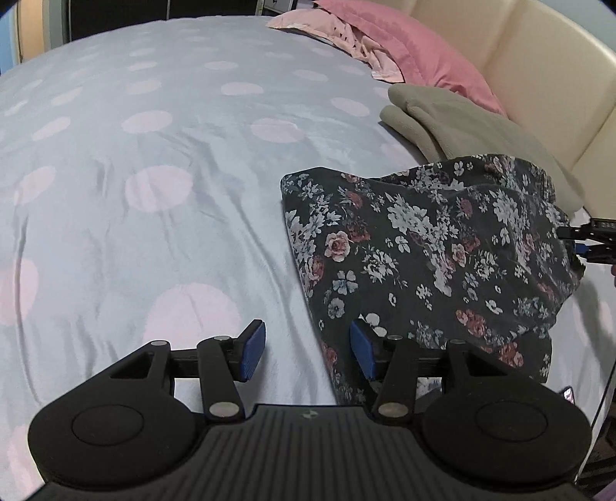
Give a pixel on the folded olive-beige cloth, and its distance along the optical axis in m.
(462, 123), 0.373 meters

dark floral garment visible?
Yes

Check whether the distance from the camera to the spot at (371, 15) is below 0.31 meters.
No

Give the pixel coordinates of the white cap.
This photo doesn't show any white cap.

I want to know how far the spot at (370, 77) is from the camera. Reply in plain English.
I'd say 0.619 meters.

